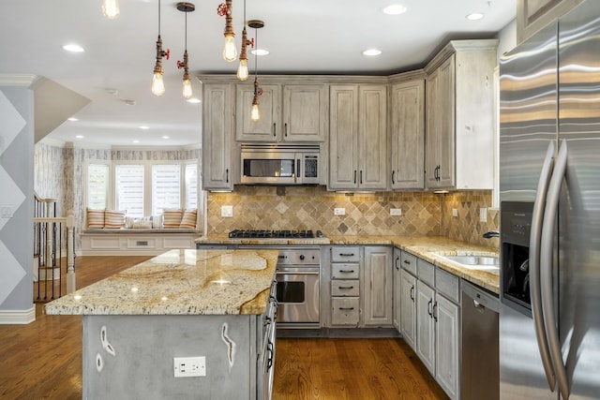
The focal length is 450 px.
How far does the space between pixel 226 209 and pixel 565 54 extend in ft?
12.6

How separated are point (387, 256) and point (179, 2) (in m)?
2.70

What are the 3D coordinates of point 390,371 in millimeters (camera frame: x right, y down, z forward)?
(679, 1288, 3408)

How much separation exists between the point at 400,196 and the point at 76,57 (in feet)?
11.1

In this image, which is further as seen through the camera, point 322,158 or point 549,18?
point 322,158

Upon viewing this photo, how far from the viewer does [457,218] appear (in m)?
4.25

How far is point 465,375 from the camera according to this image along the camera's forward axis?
7.94 feet

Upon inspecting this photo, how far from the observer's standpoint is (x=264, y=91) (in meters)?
4.41

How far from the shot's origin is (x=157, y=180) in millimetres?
10938

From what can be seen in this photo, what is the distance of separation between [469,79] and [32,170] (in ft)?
14.1

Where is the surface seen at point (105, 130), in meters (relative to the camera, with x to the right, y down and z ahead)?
(-3.66, -1.30, 8.54)

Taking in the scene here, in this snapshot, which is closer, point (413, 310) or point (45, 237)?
point (413, 310)

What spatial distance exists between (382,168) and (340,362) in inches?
74.6

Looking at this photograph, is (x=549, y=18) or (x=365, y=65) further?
(x=365, y=65)

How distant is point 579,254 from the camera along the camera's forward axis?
4.03 ft

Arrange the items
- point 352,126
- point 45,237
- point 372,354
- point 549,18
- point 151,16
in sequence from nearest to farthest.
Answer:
point 549,18 < point 151,16 < point 372,354 < point 352,126 < point 45,237

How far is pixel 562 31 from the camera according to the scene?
1346 millimetres

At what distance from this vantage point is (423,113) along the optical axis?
423 cm

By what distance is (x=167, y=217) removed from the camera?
10281 millimetres

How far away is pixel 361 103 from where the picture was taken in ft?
14.7

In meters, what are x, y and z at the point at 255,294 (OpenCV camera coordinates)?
(-0.18, 0.38, 1.83)

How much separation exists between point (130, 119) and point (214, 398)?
6437mm

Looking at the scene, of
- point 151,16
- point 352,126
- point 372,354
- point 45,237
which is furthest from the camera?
point 45,237
